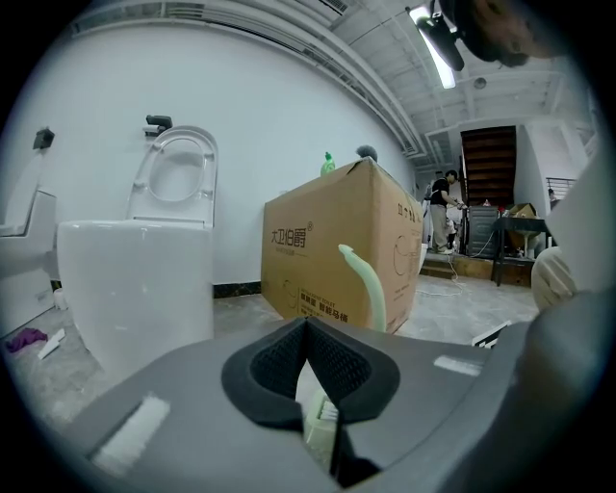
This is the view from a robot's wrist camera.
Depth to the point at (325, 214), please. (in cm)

46.3 centimeters

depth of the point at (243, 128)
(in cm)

82.7 centimeters

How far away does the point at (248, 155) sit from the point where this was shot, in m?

0.882 meters

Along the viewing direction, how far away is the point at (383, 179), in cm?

36.5 centimeters

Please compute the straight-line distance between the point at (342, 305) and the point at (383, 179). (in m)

0.383 meters

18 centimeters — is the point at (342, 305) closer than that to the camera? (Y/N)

N

